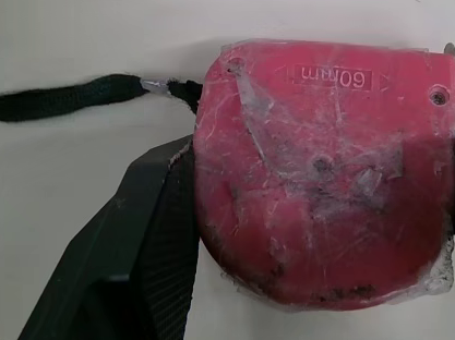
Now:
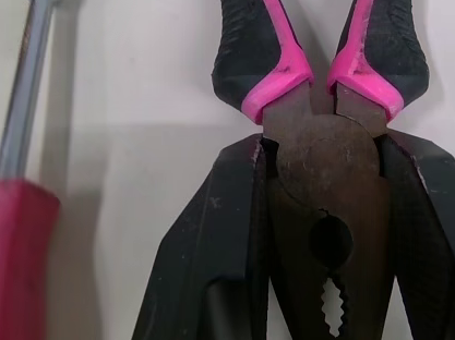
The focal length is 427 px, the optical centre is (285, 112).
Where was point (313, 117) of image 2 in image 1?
moved
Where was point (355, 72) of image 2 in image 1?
moved
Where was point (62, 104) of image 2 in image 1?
out of view
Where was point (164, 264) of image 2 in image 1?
on the gripper
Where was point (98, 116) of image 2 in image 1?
out of view
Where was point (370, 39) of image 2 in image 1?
moved
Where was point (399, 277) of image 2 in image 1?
on the gripper
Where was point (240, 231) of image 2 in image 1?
on the gripper
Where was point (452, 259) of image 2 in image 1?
on the gripper
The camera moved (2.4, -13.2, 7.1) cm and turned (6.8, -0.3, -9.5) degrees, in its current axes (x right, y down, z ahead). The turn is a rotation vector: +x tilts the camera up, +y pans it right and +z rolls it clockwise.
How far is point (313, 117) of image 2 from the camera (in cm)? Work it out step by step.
Same point in image 1: it moved, so can't triangulate
Estimated depth: about 8.9 cm
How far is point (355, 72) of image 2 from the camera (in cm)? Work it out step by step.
Same point in image 1: it moved, so can't triangulate
Estimated depth: about 9.2 cm
